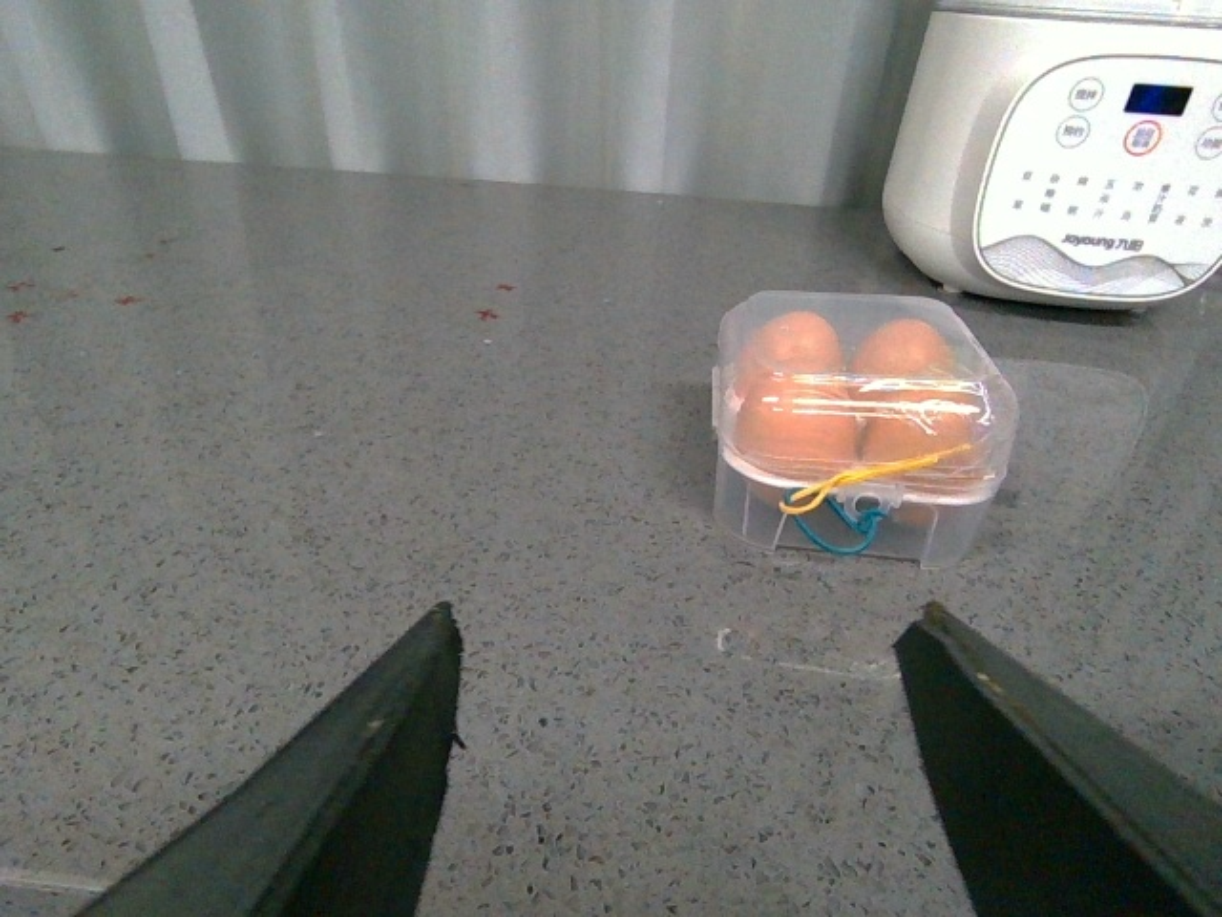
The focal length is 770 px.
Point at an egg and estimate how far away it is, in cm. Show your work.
Location: (795, 430)
Opposite edges: (736, 420), (857, 438)
Size in the image = √((857 - 736)² + (438 - 420)²) = 122 px
Actual size ≈ 4.1 cm
Depth = focal length × actual size / size in the image = 770 × 4.1 / 122 = 25.9 cm
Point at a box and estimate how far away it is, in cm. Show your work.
Location: (867, 419)
Opposite edges: (712, 409), (1012, 442)
Size in the image = √((1012 - 712)² + (442 - 409)²) = 302 px
Actual size ≈ 9.8 cm
Depth = focal length × actual size / size in the image = 770 × 9.8 / 302 = 25.0 cm
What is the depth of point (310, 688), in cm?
20.8
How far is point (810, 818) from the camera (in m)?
0.182
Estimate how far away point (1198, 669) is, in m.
0.231
